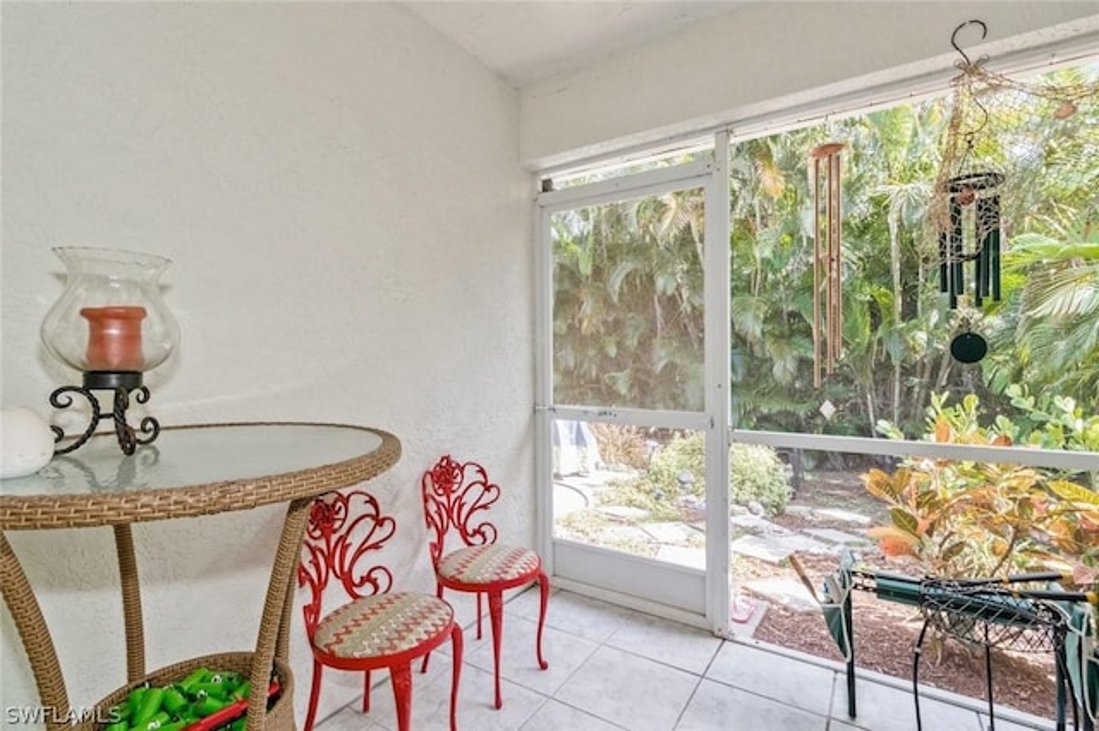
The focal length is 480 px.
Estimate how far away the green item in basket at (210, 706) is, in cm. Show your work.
Opposite edges: (199, 715), (227, 700)
Real size ≈ 6.6 cm
Size in pixels = √((227 - 199)² + (715 - 700)²) = 32 px
Distance = focal length · real size / size in pixels = 480 · 6.6 / 32 = 99.0 cm
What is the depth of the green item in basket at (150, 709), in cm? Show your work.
Opposite edges: (154, 688), (144, 730)
Real size ≈ 8.9 cm
Size in pixels = √((154 - 144)² + (730 - 688)²) = 43 px
Distance = focal length · real size / size in pixels = 480 · 8.9 / 43 = 99.3 cm
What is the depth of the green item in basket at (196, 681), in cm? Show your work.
Opposite edges: (177, 688), (208, 670)
Real size ≈ 7.7 cm
Size in pixels = √((208 - 177)² + (688 - 670)²) = 36 px
Distance = focal length · real size / size in pixels = 480 · 7.7 / 36 = 102.7 cm
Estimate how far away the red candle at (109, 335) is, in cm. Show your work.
Opposite edges: (80, 312), (146, 312)
Real size ≈ 13.9 cm
Size in pixels = 146 - 80 = 66 px
Distance = focal length · real size / size in pixels = 480 · 13.9 / 66 = 101.1 cm
